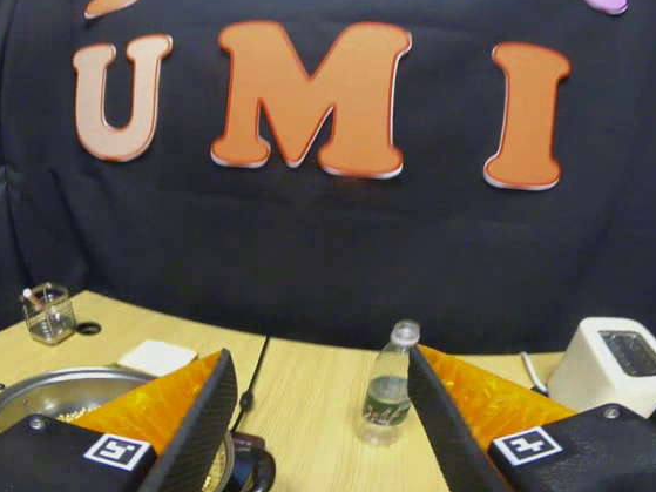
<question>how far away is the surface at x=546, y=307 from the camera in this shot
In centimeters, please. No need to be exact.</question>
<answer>66 cm</answer>
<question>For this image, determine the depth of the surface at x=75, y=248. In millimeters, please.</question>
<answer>743 mm</answer>
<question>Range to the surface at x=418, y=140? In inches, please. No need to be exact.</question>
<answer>23 in</answer>
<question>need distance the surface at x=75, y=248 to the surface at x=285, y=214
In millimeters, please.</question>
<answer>510 mm</answer>
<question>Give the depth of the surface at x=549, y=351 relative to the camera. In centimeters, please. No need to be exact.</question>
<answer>69 cm</answer>
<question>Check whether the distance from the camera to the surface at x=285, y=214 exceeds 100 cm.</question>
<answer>no</answer>
